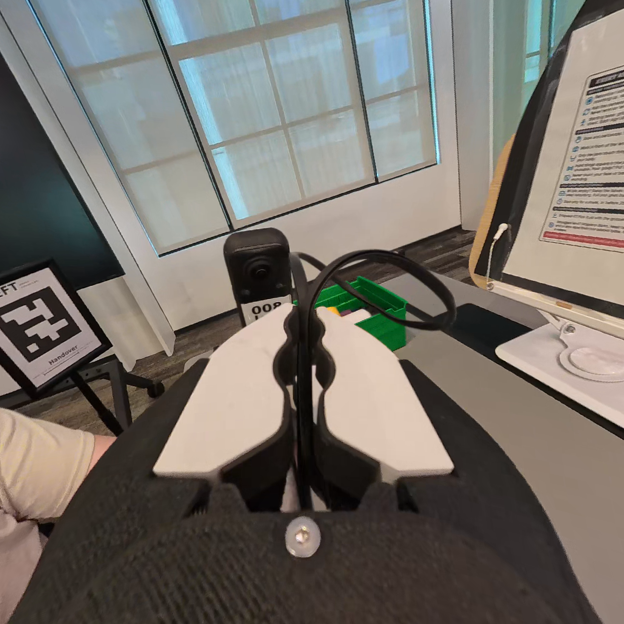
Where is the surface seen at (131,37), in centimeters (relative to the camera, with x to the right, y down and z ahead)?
(-132.8, -200.2, 230.4)

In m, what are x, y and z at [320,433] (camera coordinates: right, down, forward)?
(0.002, 0.029, 0.071)

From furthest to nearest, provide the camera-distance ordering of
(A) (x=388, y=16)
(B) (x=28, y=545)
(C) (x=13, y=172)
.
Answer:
(A) (x=388, y=16), (C) (x=13, y=172), (B) (x=28, y=545)

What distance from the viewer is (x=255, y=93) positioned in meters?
2.651

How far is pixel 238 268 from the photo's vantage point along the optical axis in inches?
8.22

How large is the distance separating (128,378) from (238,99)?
2378 millimetres

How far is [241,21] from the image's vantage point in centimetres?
247.0

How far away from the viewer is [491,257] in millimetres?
466

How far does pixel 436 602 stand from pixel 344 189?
3.347 m

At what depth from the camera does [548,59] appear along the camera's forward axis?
3373 mm

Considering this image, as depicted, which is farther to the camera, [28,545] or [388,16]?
[388,16]

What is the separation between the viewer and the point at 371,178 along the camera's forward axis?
3168 millimetres

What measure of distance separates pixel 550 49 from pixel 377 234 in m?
2.587

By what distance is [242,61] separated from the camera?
8.380ft

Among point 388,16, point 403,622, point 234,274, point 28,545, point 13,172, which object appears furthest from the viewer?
point 388,16

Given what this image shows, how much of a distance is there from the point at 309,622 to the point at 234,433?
0.038 metres

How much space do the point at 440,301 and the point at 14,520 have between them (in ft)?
2.708

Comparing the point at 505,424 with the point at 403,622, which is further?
the point at 505,424

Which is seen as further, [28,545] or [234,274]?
[28,545]

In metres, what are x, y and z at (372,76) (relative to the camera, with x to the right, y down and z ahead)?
(0.542, -2.128, 2.877)

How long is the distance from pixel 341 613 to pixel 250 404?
0.047m

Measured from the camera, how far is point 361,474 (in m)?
0.066

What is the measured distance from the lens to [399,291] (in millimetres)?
855
